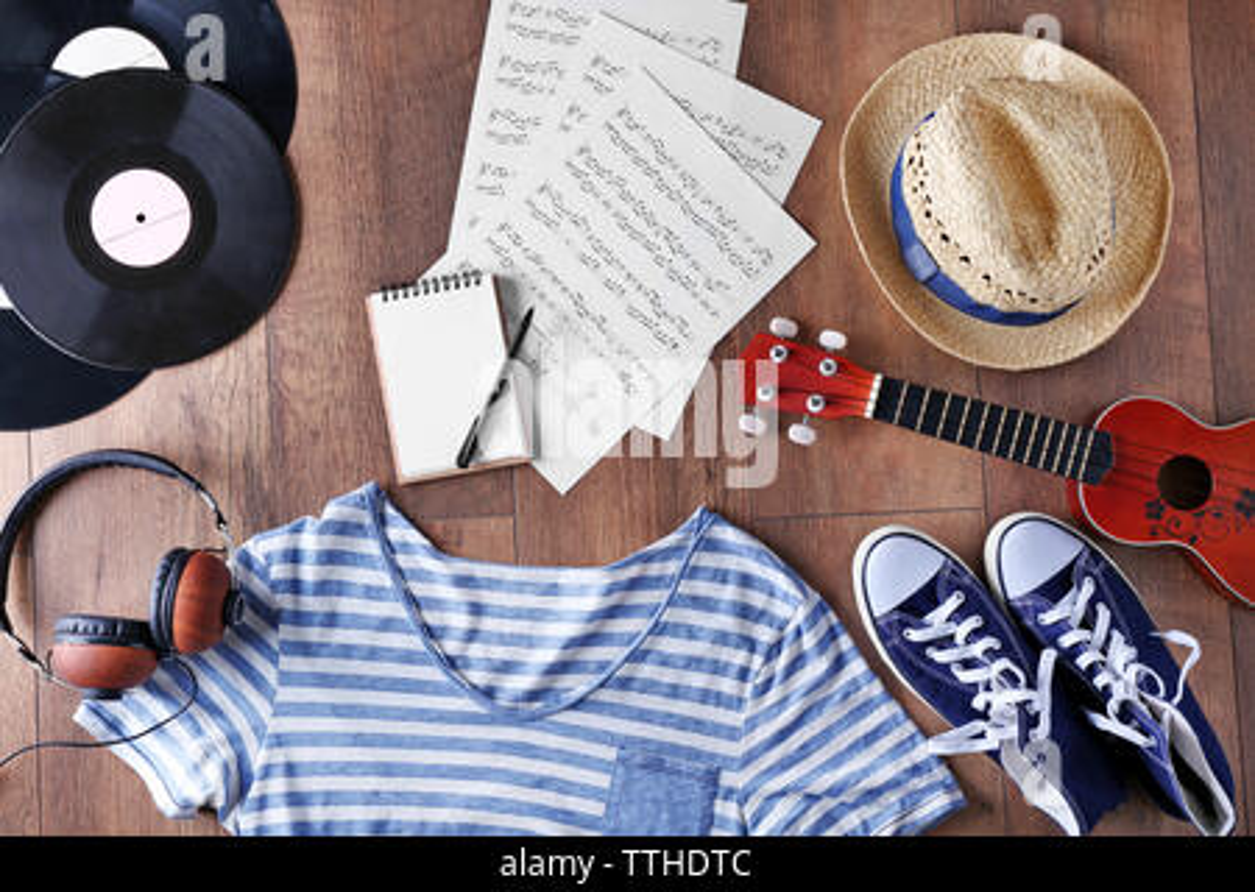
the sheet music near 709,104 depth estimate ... 104.8 cm.
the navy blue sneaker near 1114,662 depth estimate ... 102.6 cm.
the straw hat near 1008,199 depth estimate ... 89.3 cm.
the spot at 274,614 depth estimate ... 100.3 cm.
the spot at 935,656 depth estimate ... 103.0 cm.
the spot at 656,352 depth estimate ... 104.4 cm.
